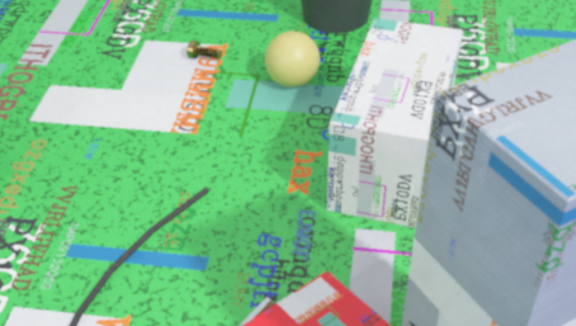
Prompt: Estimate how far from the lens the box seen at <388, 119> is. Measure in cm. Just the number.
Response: 47.8

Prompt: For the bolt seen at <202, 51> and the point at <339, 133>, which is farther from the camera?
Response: bolt seen at <202, 51>

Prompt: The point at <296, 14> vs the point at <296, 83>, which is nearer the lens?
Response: point at <296, 83>

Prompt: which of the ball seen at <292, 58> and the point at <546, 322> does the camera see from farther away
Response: ball seen at <292, 58>

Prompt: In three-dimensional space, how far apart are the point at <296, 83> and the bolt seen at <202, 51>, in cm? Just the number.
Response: 9.3

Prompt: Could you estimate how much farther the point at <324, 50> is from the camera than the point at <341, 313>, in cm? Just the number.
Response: 24.7

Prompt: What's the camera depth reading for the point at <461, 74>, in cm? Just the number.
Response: 64.4

